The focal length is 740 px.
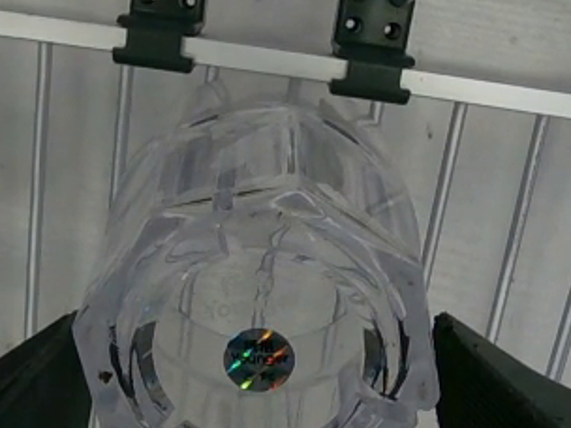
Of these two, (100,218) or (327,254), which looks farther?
(100,218)

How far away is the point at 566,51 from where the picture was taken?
25.2 cm

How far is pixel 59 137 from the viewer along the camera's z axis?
0.256 metres

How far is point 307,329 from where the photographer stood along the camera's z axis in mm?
134

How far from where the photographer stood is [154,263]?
0.413ft

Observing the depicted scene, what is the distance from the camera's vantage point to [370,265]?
0.416 ft

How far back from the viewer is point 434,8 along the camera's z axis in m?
0.246

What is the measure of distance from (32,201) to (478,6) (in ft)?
0.550

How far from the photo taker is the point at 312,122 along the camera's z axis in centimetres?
17.0

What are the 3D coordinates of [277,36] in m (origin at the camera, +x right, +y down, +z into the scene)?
(-0.003, -0.059, 0.248)

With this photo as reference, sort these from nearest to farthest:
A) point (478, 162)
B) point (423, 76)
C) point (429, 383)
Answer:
point (429, 383), point (423, 76), point (478, 162)

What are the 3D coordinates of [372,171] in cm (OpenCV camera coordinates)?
(1.8, -0.9, 15.7)

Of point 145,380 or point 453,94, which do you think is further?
point 453,94

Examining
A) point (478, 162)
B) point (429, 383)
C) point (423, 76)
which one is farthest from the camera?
point (478, 162)

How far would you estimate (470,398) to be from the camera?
0.094 metres

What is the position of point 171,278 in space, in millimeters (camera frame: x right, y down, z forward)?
(-20, 11, 127)

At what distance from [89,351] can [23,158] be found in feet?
0.527

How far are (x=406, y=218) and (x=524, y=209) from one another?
135 mm

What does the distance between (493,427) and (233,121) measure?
0.097 meters

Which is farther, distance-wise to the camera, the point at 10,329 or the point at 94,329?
the point at 10,329

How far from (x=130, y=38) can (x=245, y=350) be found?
8.5 centimetres

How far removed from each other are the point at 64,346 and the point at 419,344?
58 mm

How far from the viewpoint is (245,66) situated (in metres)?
0.181
